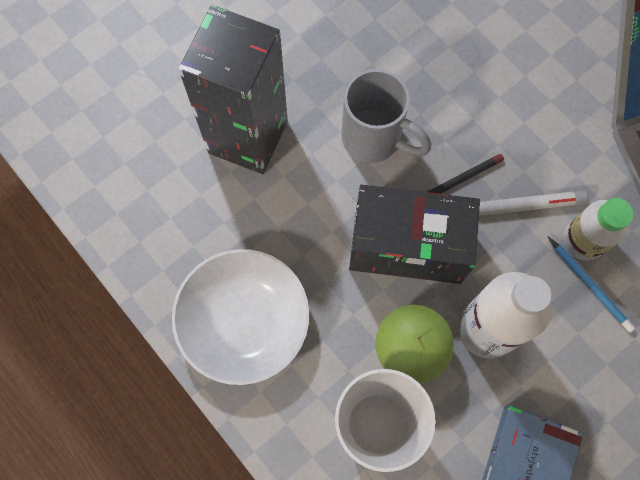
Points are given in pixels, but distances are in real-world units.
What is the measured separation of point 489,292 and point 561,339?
0.537ft

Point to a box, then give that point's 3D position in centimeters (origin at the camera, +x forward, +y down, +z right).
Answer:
[414, 234], at (74.5, -0.5, 9.2)

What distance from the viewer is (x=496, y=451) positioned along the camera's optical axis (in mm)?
741

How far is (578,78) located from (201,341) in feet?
1.697

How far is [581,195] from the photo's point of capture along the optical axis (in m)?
0.826

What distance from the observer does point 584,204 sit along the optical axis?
83.9 cm

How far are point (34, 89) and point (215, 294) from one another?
1.058ft

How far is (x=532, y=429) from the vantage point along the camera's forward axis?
0.746 m

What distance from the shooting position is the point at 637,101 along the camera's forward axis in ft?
2.732

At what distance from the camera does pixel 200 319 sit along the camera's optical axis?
79.4cm

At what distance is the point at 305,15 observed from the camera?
0.902m

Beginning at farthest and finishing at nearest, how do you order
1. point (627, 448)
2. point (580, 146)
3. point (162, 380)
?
point (162, 380), point (580, 146), point (627, 448)

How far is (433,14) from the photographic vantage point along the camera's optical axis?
0.903 m

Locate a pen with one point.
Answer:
(467,174)

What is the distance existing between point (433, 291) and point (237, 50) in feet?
1.062

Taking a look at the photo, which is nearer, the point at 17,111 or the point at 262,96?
the point at 262,96

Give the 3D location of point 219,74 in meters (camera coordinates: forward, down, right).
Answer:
(0.667, -0.144, -0.087)

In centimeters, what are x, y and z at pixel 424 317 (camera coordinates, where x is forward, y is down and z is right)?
(73.7, 7.4, 10.0)

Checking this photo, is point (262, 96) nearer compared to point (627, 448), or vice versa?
point (262, 96)
